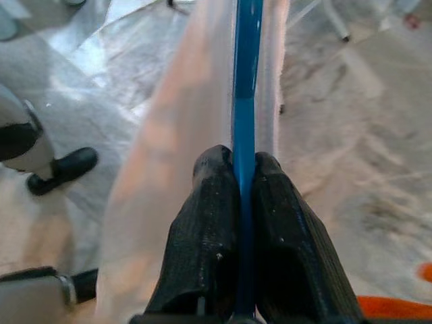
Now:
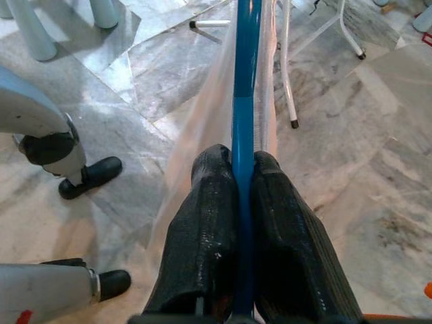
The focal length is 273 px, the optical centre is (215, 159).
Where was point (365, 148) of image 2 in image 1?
[350, 134]
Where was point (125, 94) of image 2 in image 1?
[98, 78]
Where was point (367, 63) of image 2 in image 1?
[352, 45]
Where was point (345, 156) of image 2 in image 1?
[331, 142]
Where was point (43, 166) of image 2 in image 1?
[3, 162]
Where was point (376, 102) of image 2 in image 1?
[361, 86]
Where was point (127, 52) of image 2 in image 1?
[99, 31]
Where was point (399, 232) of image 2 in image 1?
[382, 216]
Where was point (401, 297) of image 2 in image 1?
[383, 280]
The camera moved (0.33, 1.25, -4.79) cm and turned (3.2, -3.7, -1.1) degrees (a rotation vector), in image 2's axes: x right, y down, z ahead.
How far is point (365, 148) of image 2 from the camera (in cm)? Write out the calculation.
Match in image 1: (350, 134)
Lens distortion: small
Without the rotation = (350, 134) rotated by (-3.2, 3.7, 1.1) degrees = (373, 152)
Disparity in x = 373 − 365 = 8 px, too small to triangulate
Estimated depth ≈ 110.7 cm
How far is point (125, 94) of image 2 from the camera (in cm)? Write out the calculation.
Match in image 1: (98, 78)
Lens distortion: small
Without the rotation = (98, 78) rotated by (-3.2, 3.7, 1.1) degrees = (121, 94)
Disparity in x = 121 − 125 = -4 px, too small to triangulate
Estimated depth ≈ 100.2 cm
